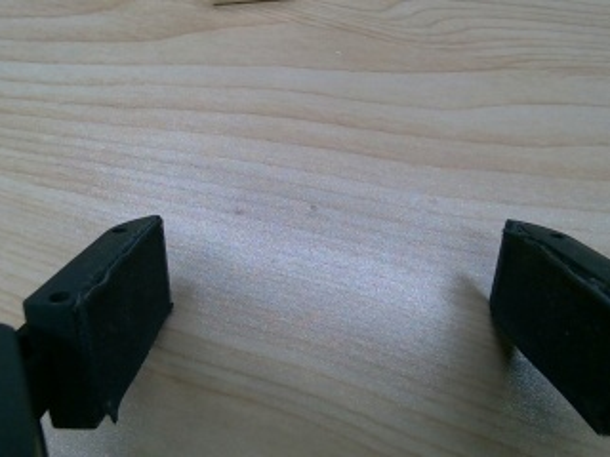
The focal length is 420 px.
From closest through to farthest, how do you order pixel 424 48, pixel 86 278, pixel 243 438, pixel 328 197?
pixel 86 278
pixel 243 438
pixel 328 197
pixel 424 48

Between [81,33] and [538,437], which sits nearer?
[538,437]

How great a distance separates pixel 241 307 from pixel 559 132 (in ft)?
0.358

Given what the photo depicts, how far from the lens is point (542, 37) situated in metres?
0.148

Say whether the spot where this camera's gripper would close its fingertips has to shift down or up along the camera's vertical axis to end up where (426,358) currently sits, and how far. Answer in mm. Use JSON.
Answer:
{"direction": "down", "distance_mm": 24}

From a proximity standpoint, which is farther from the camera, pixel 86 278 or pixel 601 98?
pixel 601 98

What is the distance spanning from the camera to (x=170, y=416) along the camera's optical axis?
0.292ft

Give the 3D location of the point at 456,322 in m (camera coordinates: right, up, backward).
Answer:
(0.036, -0.023, -0.100)

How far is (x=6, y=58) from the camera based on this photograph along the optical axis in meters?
0.138

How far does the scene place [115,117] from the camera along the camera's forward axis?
0.127m

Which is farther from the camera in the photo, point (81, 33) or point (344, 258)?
point (81, 33)

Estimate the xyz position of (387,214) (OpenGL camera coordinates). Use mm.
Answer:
(22, 4, -113)

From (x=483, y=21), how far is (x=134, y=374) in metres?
0.160

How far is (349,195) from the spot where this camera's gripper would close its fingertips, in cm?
1.7

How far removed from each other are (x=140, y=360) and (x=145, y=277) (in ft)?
0.051

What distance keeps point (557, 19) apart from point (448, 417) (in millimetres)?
146

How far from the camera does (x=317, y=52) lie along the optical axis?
0.142m

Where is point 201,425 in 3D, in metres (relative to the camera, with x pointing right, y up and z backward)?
(-0.022, -0.043, -0.088)

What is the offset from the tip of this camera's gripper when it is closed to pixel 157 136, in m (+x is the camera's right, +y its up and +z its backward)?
(-0.051, 0.034, -0.011)

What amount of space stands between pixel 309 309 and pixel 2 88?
12.3 cm

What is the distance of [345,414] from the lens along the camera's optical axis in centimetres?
9.0

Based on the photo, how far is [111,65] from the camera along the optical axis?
0.450 ft

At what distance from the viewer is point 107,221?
4.34 inches

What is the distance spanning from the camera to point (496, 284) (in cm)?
9.4

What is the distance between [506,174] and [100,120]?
12.3cm

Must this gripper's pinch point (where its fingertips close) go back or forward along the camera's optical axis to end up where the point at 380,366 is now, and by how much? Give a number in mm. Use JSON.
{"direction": "back", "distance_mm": 17}

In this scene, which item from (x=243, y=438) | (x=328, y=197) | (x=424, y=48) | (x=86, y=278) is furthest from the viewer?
(x=424, y=48)
